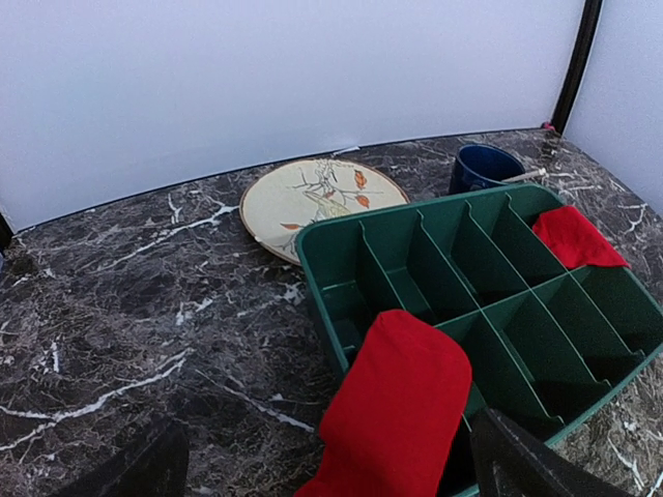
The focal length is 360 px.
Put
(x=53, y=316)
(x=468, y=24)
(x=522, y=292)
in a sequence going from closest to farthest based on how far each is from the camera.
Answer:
(x=522, y=292), (x=53, y=316), (x=468, y=24)

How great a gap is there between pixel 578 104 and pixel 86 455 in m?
1.08

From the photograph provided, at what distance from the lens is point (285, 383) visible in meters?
0.29

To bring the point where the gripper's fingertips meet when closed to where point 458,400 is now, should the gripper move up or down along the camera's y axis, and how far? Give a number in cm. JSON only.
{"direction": "down", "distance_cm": 4.4}

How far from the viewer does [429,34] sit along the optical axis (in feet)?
1.59

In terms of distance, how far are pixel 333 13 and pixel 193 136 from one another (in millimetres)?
266

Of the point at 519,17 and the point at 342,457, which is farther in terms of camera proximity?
the point at 519,17

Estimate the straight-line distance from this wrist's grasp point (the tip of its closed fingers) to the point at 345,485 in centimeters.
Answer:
12.7

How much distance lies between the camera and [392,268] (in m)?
0.37

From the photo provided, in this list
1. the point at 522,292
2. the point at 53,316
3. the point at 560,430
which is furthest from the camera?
the point at 53,316

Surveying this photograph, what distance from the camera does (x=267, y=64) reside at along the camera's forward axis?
1.459 feet

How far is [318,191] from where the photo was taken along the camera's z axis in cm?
46.0

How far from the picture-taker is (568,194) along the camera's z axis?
0.50 m

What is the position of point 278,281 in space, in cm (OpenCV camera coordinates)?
(-4.6, 3.2, 36.7)

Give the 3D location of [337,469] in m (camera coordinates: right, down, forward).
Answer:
(0.009, 0.132, 0.186)

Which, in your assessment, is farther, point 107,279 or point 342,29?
point 342,29

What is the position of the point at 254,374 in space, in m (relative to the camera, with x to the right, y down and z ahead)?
(-0.059, 0.108, 0.293)

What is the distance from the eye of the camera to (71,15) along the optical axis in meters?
0.29

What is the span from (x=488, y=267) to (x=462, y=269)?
45mm

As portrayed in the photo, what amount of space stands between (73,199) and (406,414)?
54.6cm

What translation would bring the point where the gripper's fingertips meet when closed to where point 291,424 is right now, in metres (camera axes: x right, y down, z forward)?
(-0.027, 0.088, 0.171)

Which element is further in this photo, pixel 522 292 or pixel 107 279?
pixel 107 279

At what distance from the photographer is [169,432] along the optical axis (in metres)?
0.08

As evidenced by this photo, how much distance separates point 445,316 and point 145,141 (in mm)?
449

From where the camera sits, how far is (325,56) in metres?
0.47

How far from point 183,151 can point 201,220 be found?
0.429ft

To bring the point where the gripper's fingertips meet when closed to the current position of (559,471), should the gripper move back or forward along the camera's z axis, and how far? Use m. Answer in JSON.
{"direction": "back", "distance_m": 0.039}
